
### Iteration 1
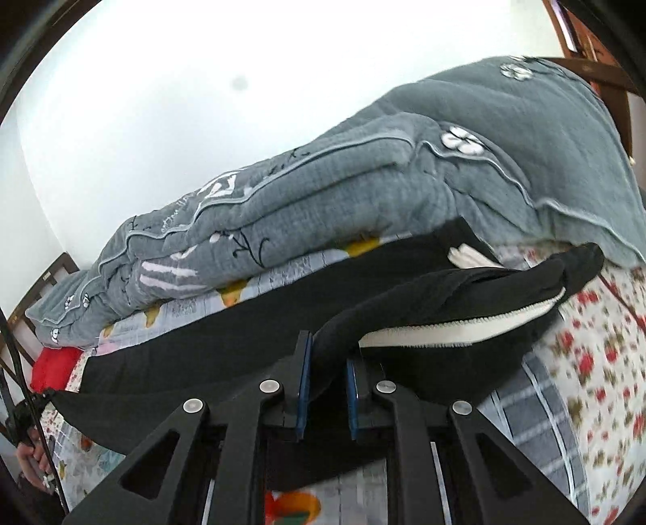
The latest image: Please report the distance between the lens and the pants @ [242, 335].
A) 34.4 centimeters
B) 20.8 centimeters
A) 34.4 centimeters

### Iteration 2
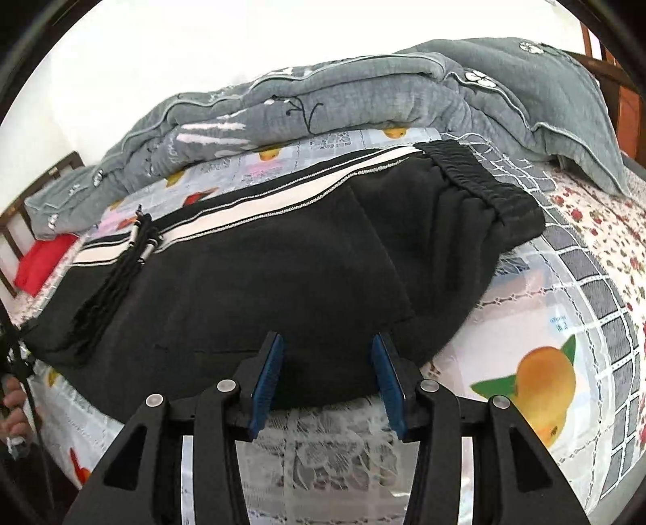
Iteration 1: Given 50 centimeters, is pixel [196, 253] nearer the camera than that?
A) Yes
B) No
A) Yes

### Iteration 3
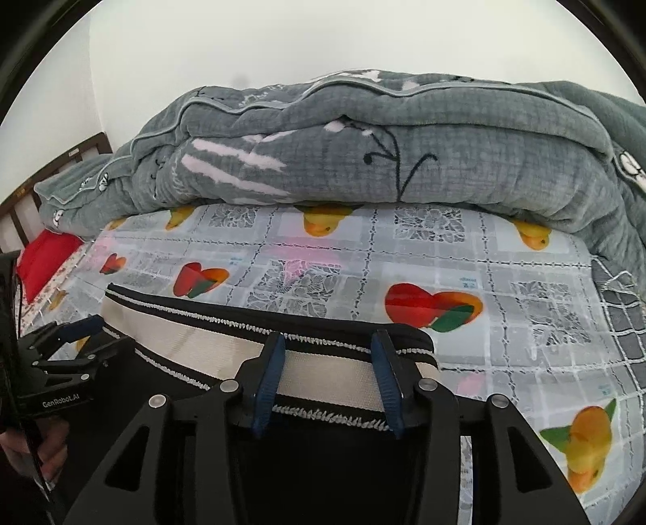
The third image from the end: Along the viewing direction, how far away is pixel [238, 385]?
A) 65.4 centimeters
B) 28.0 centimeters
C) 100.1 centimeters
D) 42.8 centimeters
B) 28.0 centimeters

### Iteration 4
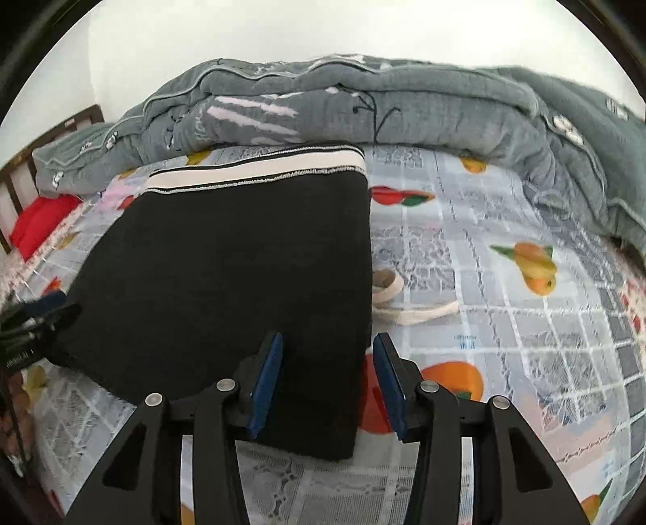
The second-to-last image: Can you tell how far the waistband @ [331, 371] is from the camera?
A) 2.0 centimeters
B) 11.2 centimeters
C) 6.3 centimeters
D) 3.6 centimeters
B) 11.2 centimeters
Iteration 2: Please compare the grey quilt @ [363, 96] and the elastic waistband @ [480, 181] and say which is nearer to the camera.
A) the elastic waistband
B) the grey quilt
A) the elastic waistband
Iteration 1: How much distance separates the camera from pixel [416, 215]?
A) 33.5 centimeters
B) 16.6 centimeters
A) 33.5 centimeters
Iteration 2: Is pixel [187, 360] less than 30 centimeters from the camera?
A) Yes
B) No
A) Yes
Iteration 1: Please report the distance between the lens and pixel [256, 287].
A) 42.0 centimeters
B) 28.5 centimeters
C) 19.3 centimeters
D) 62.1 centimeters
A) 42.0 centimeters
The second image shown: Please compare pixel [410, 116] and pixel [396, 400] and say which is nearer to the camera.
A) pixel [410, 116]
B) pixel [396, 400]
B) pixel [396, 400]
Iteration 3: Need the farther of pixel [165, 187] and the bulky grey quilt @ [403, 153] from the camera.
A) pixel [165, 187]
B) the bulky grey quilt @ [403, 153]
A) pixel [165, 187]
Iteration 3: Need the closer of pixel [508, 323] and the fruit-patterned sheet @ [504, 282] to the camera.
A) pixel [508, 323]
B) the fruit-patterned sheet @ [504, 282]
A) pixel [508, 323]
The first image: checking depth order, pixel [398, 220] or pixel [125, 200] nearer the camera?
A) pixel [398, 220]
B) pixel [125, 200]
A) pixel [398, 220]
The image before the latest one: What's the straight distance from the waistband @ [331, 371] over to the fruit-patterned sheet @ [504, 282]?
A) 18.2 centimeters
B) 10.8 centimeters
A) 18.2 centimeters
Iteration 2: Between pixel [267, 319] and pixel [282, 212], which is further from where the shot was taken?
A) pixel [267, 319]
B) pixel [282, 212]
B) pixel [282, 212]
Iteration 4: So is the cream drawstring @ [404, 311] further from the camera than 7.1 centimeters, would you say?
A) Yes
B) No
A) Yes
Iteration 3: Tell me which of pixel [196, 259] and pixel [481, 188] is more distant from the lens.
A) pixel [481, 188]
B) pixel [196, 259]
B) pixel [196, 259]
